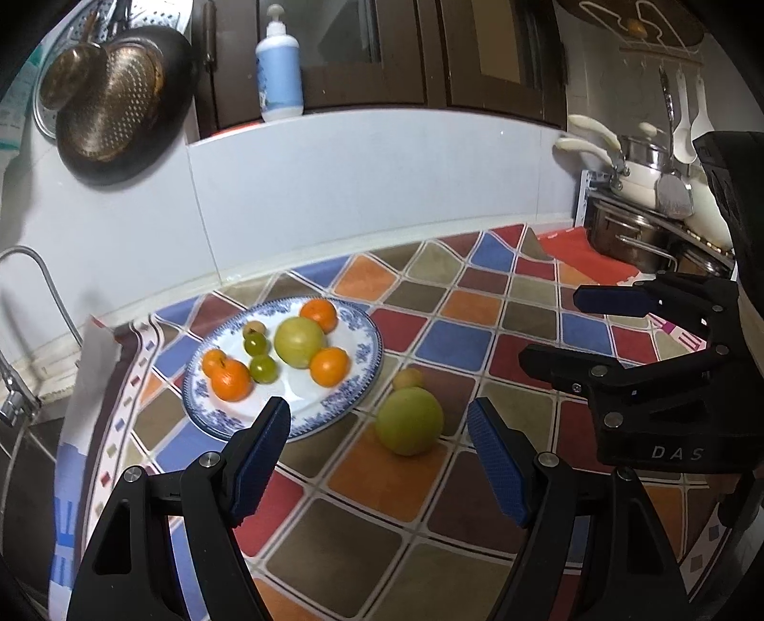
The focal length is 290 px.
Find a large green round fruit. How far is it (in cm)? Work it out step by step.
Position in the image: (298, 339)
Edge pixels: (282, 359), (314, 321)
Apparent size = √((314 - 282)² + (359 - 321)²) = 50 px
Real size ≈ 4.8 cm
Distance = focal length · real size / apparent size = 290 · 4.8 / 50 = 27.8 cm
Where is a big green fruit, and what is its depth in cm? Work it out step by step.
Position in the image: (409, 419)
Edge pixels: (391, 451), (428, 392)
Apparent size = √((428 - 391)² + (451 - 392)²) = 70 px
Real size ≈ 4.8 cm
Distance = focal length · real size / apparent size = 290 · 4.8 / 70 = 19.9 cm
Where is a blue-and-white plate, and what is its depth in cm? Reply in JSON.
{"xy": [314, 406], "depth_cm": 23.7}
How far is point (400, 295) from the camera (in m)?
0.388
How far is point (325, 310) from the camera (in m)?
0.315
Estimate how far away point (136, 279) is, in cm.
32.0
